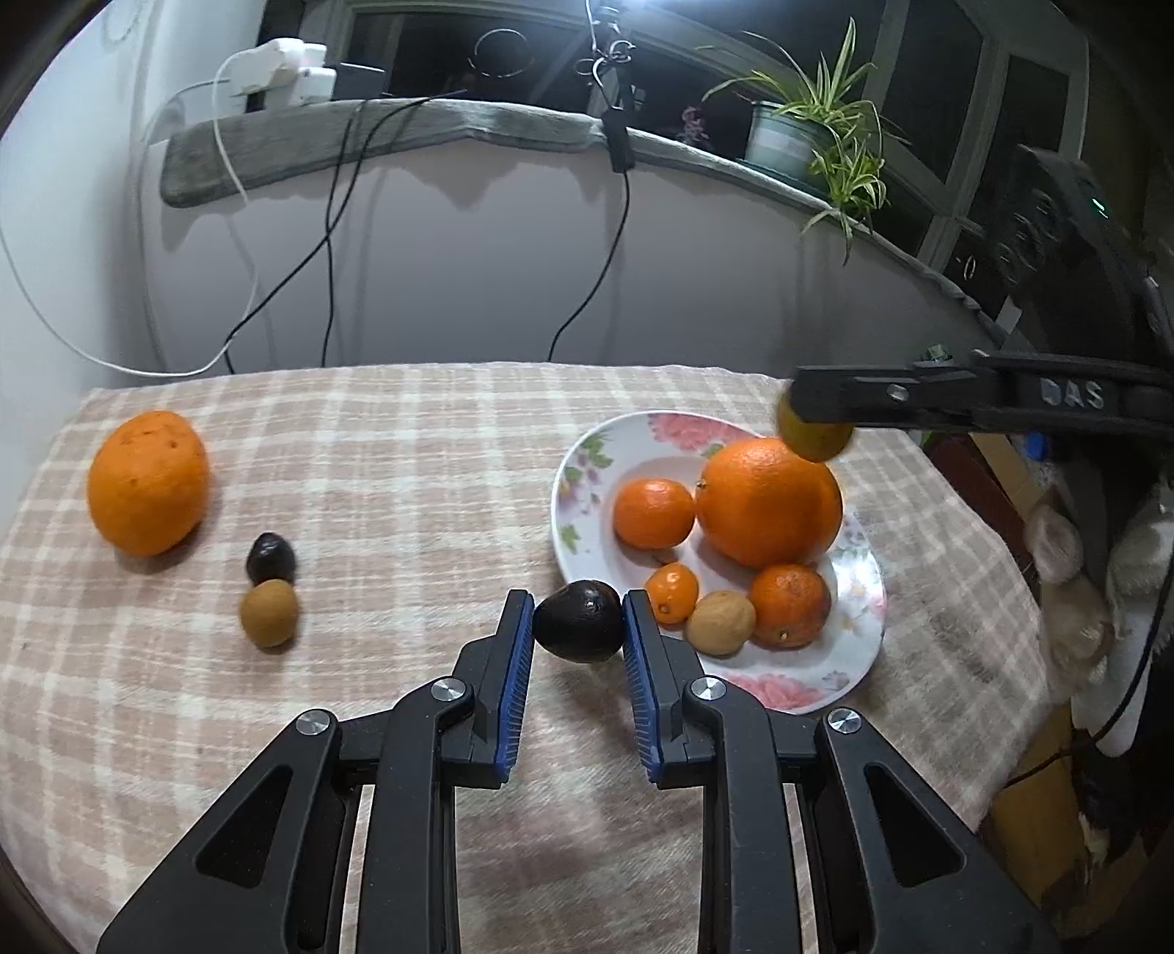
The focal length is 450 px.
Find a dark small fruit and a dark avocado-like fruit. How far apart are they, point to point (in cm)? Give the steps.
Dark small fruit: at (271, 557), depth ≈ 15.1 cm
Dark avocado-like fruit: at (579, 621), depth ≈ 10.7 cm
Gap in the image plane ≈ 12.5 cm
Depth gap = 15.1 − 10.7 = 4.4 cm
Distance = √(gap in the image plane² + depth gap²) = √(12.5² + 4.4²) = 13.3 cm
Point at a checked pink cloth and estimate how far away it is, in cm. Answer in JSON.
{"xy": [412, 456], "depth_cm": 23.4}
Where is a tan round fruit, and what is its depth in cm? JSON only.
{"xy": [720, 623], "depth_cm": 16.7}
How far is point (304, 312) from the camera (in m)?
0.374
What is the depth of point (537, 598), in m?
0.191
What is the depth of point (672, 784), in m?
0.066
